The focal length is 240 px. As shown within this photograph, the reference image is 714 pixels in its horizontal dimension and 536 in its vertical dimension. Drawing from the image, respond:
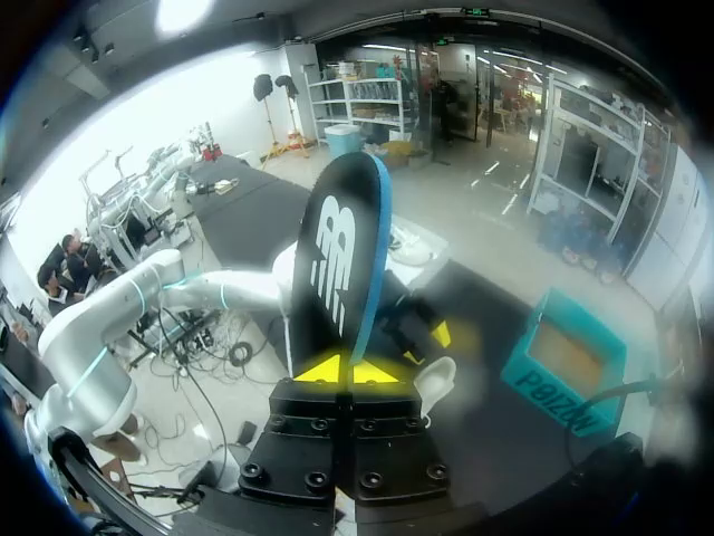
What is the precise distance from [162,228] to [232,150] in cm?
209.6

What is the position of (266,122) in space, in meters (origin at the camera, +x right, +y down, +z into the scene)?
(-1.649, -2.932, 3.782)

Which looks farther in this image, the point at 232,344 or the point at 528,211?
the point at 528,211

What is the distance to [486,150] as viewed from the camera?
12.495 feet

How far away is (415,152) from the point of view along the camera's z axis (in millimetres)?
3227

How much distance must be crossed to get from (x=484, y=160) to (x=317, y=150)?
3.31m

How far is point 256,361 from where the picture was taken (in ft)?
4.78

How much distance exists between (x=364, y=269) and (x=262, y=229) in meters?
1.18

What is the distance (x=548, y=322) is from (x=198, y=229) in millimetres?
3780

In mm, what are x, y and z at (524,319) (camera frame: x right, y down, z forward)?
(592, 166, 621)

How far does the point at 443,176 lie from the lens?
3.02 m

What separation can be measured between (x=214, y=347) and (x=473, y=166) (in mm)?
4211

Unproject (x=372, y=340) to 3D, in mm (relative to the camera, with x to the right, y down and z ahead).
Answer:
(66, 204, 672)

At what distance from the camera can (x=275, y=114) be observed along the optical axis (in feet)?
12.45

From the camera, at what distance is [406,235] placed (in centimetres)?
85.4

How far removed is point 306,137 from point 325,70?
64.88 inches

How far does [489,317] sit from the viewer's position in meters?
0.66

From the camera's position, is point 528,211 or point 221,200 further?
point 528,211

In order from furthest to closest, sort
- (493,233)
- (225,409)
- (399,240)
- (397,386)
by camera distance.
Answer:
(493,233)
(225,409)
(399,240)
(397,386)

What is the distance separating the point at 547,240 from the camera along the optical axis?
1770 mm

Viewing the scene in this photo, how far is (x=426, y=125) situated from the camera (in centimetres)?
304.9

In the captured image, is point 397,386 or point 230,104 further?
point 230,104

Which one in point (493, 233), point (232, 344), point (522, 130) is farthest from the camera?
point (522, 130)
